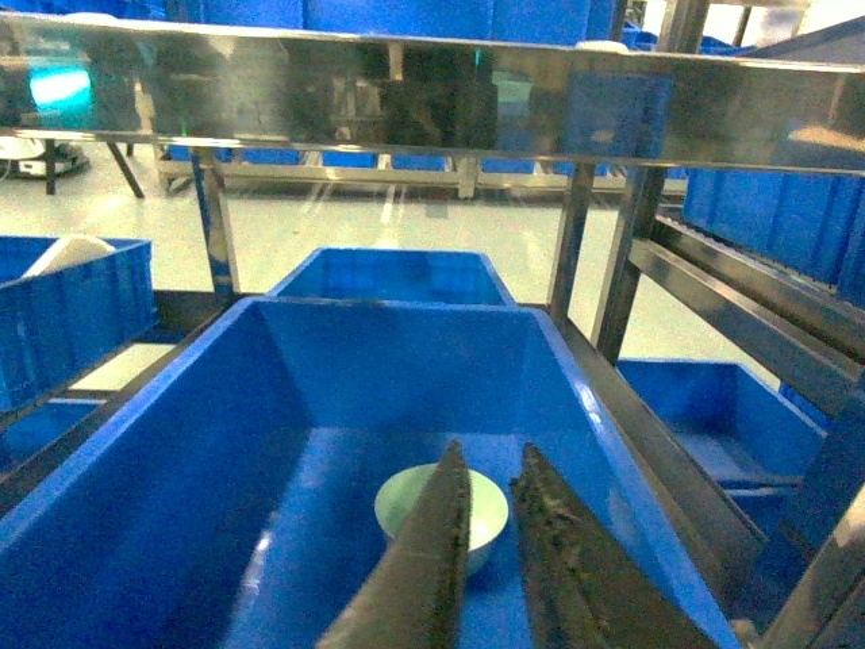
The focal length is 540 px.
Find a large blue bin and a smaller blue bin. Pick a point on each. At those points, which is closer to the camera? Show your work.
Large blue bin: at (70, 317), depth ≈ 81.0 cm
Smaller blue bin: at (334, 273), depth ≈ 105.5 cm
Comparison: 81.0 < 105.5
Closer to the camera: large blue bin
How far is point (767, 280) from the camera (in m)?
0.66
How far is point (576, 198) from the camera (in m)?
0.99
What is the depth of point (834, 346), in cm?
53.1
